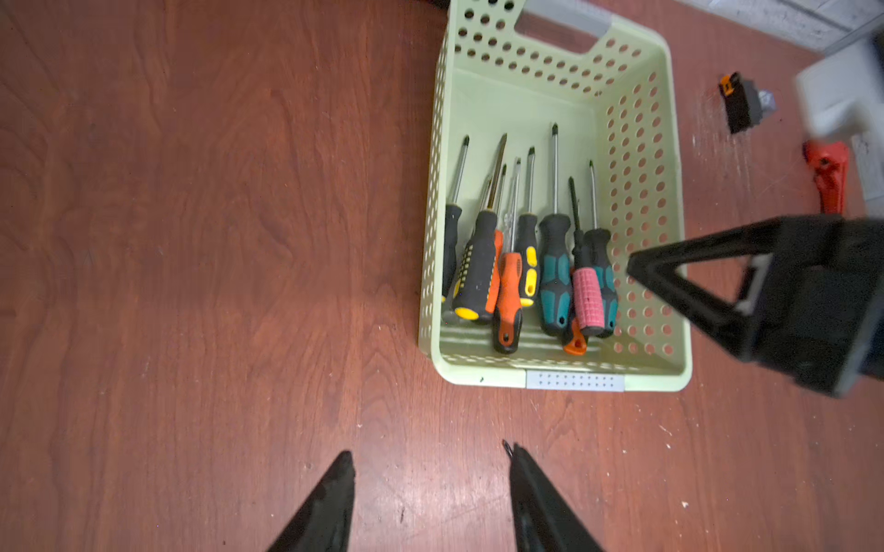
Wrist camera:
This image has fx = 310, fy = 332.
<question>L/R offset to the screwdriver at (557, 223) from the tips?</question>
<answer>12cm to the right, roughly.</answer>
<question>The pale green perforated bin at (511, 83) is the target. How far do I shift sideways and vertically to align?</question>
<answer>Approximately 8cm to the right and 12cm up.</answer>
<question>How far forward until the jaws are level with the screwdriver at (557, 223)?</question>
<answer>Around 24cm forward.</answer>
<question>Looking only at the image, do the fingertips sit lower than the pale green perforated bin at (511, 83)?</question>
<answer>Yes.</answer>
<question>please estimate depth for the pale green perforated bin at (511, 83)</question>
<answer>34cm from the camera.</answer>
